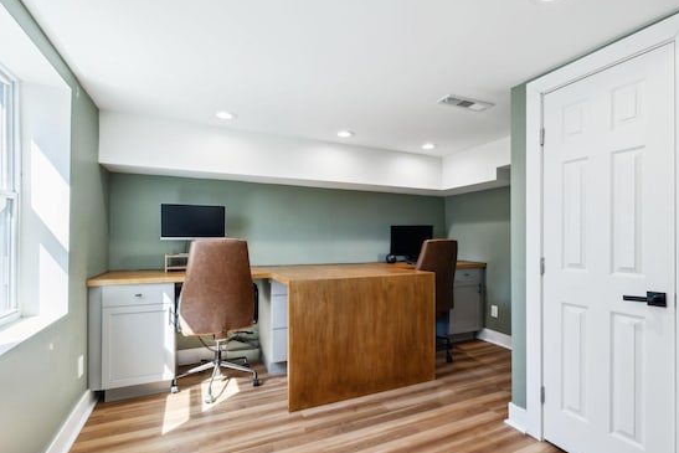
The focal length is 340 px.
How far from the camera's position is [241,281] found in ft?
8.64

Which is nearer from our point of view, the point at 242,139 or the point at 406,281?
the point at 406,281

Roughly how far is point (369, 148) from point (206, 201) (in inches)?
70.1

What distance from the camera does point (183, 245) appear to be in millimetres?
3392

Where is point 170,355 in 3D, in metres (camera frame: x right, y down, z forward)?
(-1.29, 1.00, 2.66)

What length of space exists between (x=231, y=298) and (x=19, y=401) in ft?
4.18

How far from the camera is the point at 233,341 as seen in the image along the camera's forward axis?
351 cm

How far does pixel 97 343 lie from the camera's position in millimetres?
2481

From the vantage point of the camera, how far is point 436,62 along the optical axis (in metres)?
1.97

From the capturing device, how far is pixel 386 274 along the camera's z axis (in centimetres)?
267

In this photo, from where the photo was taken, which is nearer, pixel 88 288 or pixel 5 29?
pixel 5 29

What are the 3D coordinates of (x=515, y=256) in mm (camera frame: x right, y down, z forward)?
(1152, 197, 2158)

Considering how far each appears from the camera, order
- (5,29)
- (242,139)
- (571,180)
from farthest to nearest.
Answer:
(242,139), (571,180), (5,29)

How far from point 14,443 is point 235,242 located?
4.89ft

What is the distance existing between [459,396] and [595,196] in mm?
1700

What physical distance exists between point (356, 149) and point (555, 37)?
219 cm

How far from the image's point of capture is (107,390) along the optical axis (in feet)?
8.36

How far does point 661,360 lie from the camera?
144 centimetres

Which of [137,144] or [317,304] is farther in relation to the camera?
[137,144]

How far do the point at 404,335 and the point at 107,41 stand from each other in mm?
2637

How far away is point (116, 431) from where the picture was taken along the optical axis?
7.04 feet

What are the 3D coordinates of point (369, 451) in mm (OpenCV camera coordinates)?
(171, 1269, 1867)

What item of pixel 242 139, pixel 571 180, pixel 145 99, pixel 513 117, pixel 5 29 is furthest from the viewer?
pixel 242 139
